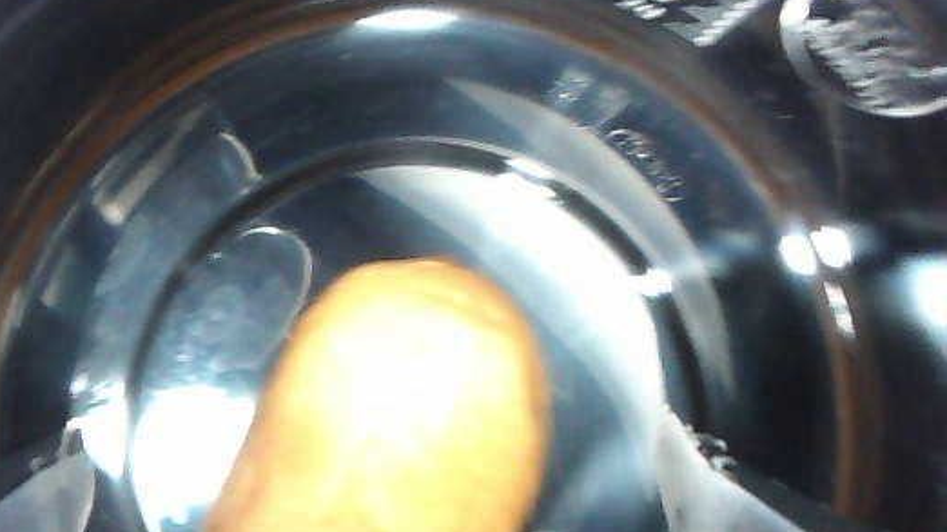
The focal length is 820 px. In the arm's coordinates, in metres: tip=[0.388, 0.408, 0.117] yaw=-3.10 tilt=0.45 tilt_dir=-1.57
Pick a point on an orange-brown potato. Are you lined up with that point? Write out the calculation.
Orange-brown potato: pixel (367, 476)
Spot straight below the gripper: (380, 449)
Error right in the image ≈ -0.002 m
Error up in the image ≈ -0.004 m
Image right, in the arm's axes = (cos(yaw), sin(yaw)) = (cos(-3.10), sin(-3.10)) = (-0.999, -0.042)
Image up, in the arm's axes = (-sin(yaw), cos(yaw)) = (0.042, -0.999)
Move = error right · image right + error up · image up = -0.002 · (-0.999, -0.042) + (-0.004) · (0.042, -0.999) = (0.002, 0.004) m
New position = tip + move = (0.388, 0.408) + (0.002, 0.004) = (0.390, 0.412) m
Distance to move = √(0.002² + 0.004²) = 0.004 m
Lined up (within 0.02 m)? 0.004 < 0.02, so yes
